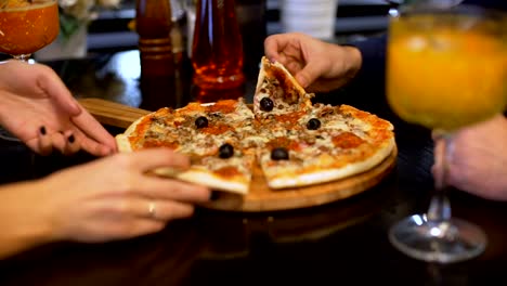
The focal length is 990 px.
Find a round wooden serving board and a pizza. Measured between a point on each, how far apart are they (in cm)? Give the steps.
Round wooden serving board: pixel (259, 183), depth ≈ 107.2 cm
Pizza: pixel (265, 138), depth ≈ 117.5 cm
Gap in the image plane ≈ 5.0 cm
Depth gap = 117.5 - 107.2 = 10.3 cm
Total distance = sqrt(gap in the image plane^2 + depth gap^2) = sqrt(5.0^2 + 10.3^2) = 11.4 cm
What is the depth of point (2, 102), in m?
1.17
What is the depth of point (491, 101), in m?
0.92
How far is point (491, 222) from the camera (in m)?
1.02
